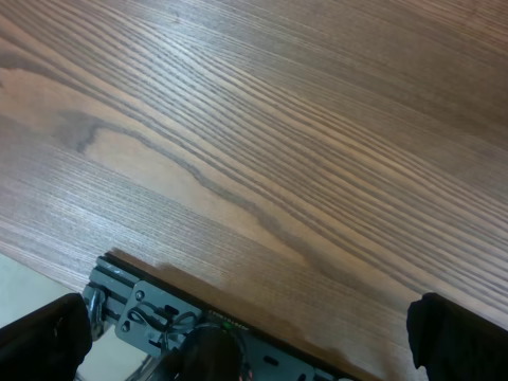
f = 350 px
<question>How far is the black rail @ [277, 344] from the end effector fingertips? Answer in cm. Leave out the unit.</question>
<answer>27</answer>
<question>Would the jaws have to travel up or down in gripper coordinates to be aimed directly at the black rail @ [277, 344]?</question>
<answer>down</answer>
